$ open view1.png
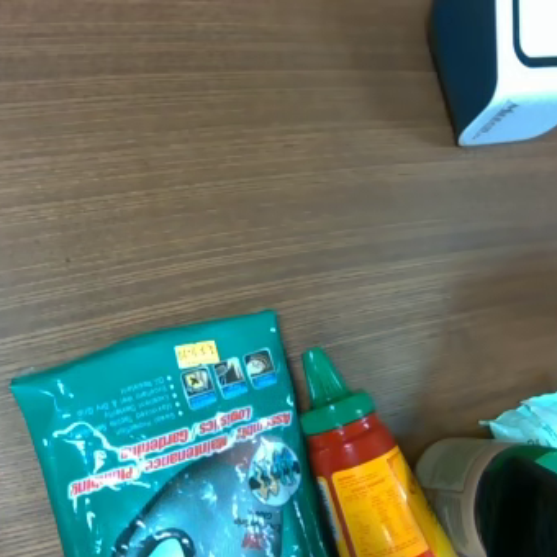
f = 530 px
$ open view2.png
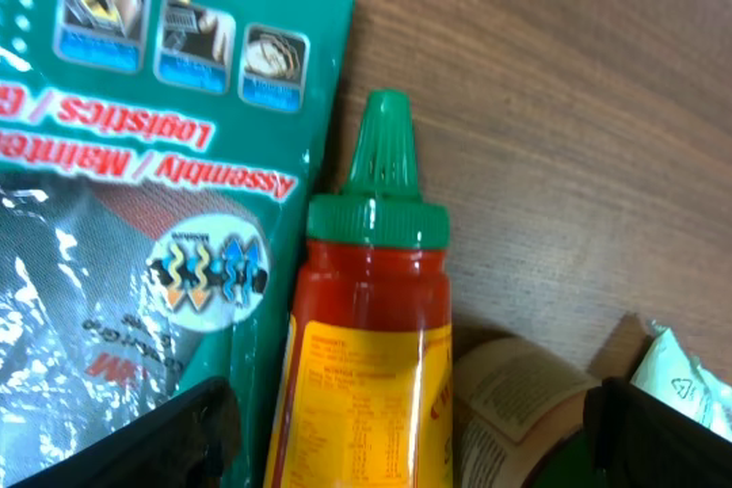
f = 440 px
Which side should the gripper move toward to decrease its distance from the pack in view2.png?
left
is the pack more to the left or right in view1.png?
left
